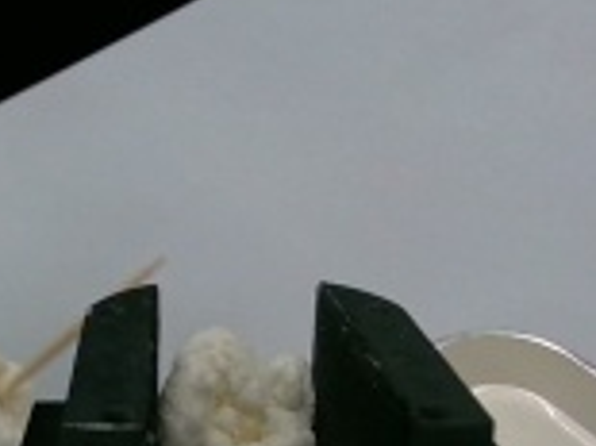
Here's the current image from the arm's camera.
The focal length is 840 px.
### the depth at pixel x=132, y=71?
From the lens, pixel x=132, y=71 is about 49.0 centimetres away.

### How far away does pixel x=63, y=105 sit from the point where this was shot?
Pixel x=63, y=105 appears at a camera distance of 47.9 centimetres.

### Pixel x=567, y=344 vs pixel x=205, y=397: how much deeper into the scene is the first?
Behind pixel x=205, y=397, at a greater camera distance, sits pixel x=567, y=344, by 19.0 centimetres.

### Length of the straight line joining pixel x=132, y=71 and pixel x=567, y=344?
Straight-line distance, pixel x=132, y=71 to pixel x=567, y=344: 30.6 centimetres.

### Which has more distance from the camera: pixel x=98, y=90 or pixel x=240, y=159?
From the camera's viewpoint, the farther of pixel x=240, y=159 and pixel x=98, y=90 is pixel x=98, y=90.

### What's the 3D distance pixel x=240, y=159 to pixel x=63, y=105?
Measured point to point, pixel x=240, y=159 and pixel x=63, y=105 are 14.1 centimetres apart.

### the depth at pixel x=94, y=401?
In this image, the depth of pixel x=94, y=401 is roughly 7.6 centimetres.

